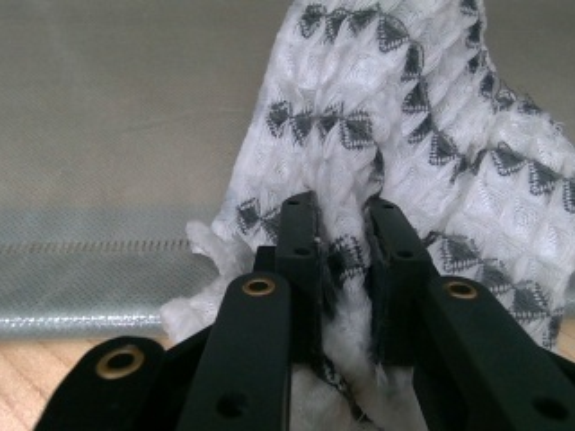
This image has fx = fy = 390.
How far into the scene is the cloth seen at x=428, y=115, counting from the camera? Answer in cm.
9.8 cm
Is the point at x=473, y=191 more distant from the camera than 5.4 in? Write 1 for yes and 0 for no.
0
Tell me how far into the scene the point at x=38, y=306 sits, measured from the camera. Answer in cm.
11.6 cm
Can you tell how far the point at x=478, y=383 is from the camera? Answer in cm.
5.0 cm
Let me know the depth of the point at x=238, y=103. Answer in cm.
15.8 cm
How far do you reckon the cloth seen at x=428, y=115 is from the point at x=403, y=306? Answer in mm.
52 mm
